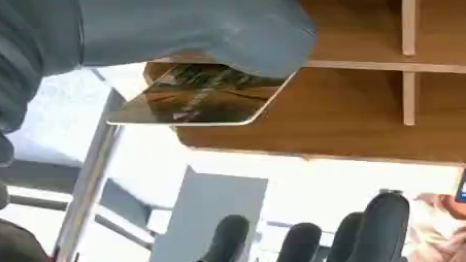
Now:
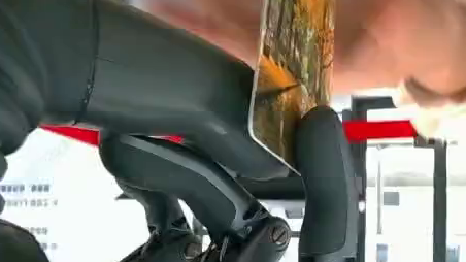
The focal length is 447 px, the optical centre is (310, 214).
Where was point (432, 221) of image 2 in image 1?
out of view
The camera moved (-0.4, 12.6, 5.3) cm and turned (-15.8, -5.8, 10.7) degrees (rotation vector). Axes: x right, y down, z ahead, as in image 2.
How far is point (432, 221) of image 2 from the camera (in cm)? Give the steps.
Same point in image 1: out of view, so can't triangulate
Depth by eye ≈ 340.2 cm
